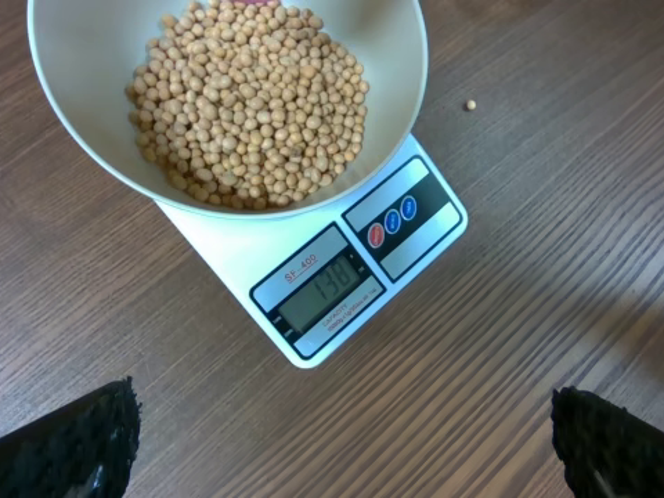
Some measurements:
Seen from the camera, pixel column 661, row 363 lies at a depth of 33 centimetres.
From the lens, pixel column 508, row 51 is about 34 centimetres away.
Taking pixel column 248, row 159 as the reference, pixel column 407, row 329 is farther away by 7 centimetres.
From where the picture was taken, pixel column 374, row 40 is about 24 centimetres away.
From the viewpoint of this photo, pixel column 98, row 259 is 27 centimetres away.
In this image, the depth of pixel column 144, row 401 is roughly 27 centimetres.
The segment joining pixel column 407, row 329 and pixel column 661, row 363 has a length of 21 centimetres.
